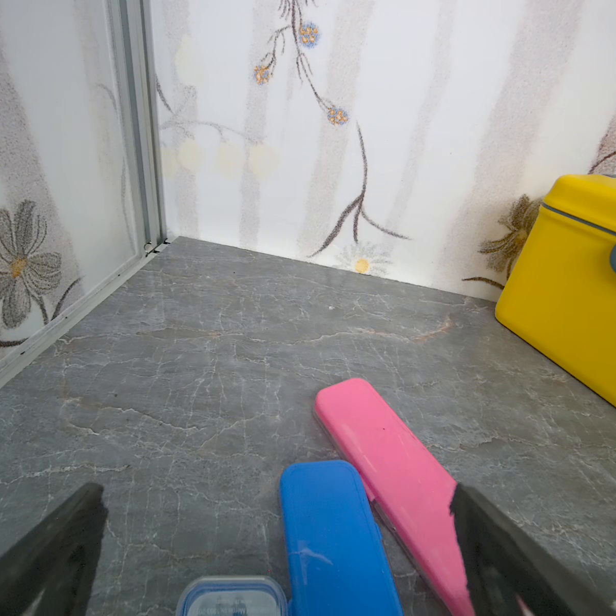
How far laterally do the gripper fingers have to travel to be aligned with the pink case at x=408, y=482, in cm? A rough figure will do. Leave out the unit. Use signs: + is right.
8
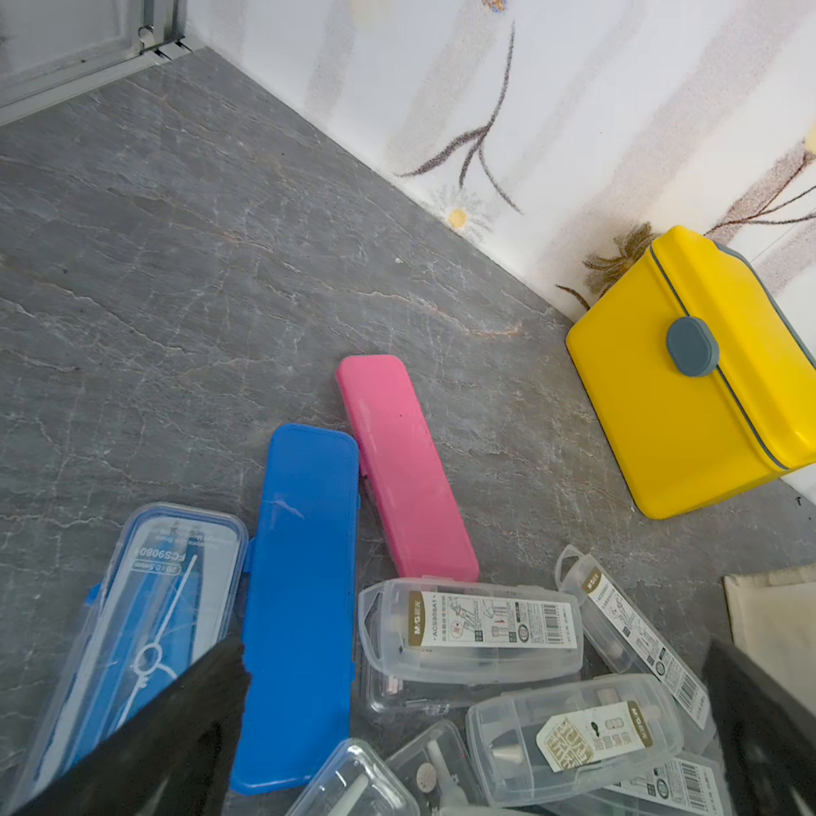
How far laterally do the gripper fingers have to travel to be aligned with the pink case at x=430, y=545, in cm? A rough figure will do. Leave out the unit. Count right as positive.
-3
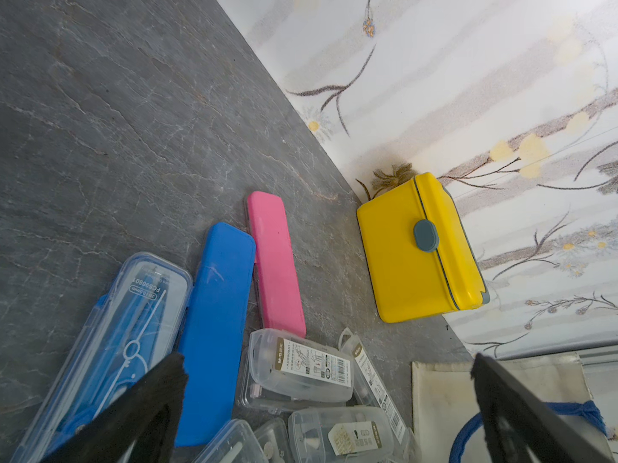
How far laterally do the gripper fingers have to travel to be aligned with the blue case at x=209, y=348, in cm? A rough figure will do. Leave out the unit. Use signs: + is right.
-9
